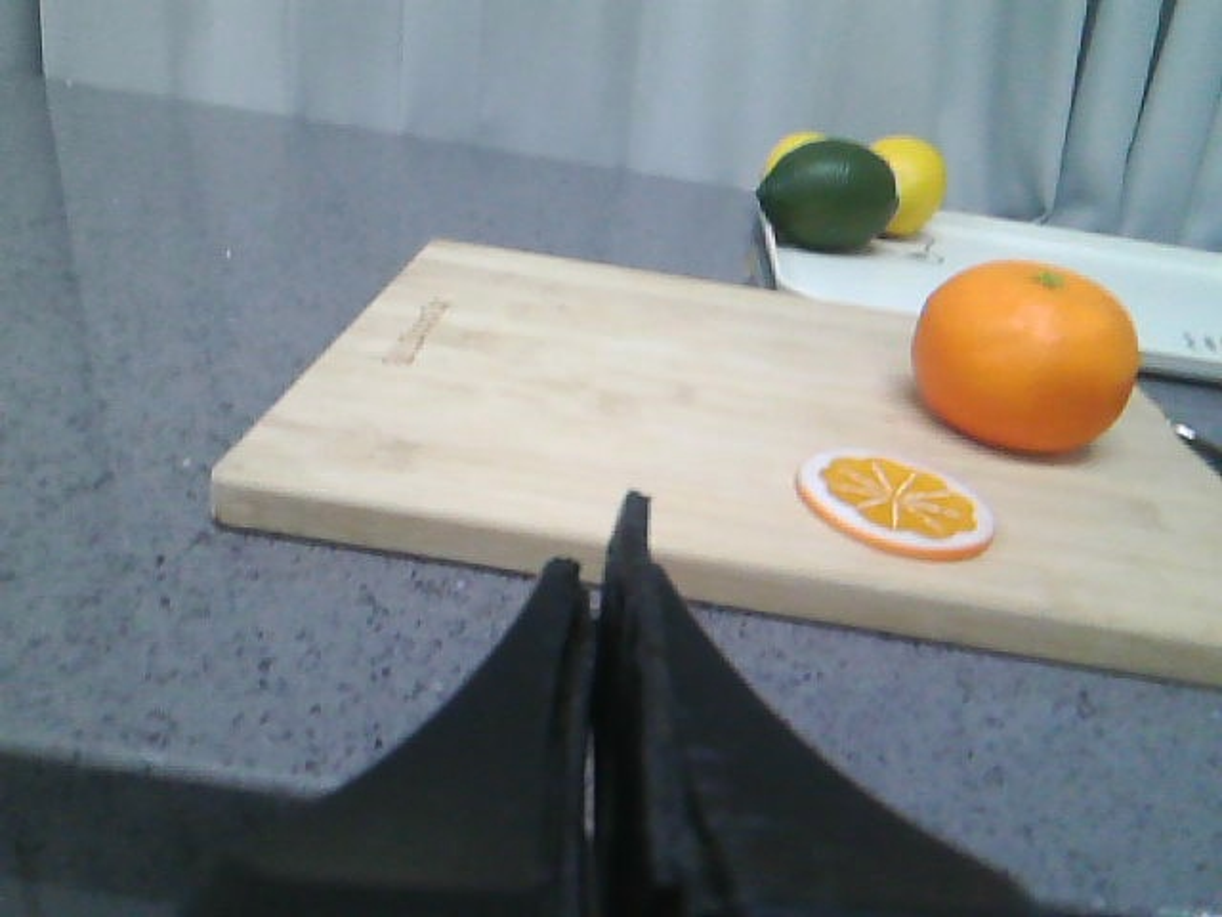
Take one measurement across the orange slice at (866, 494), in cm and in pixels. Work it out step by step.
Actual size ≈ 5.7 cm
Edges: (799, 470), (989, 540)
Size in pixels = √((989 − 799)² + (540 − 470)²) = 202 px
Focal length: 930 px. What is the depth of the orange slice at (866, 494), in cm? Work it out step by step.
Distance from the camera = focal length × actual size / size in pixels = 930 × 5.7 / 202 = 26.2 cm
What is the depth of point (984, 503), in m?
0.29
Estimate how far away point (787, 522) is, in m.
0.27
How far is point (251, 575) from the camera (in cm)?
24.3
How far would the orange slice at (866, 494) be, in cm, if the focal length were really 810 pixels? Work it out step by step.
Distance from the camera = focal length × actual size / size in pixels = 810 × 5.7 / 202 = 22.9 cm
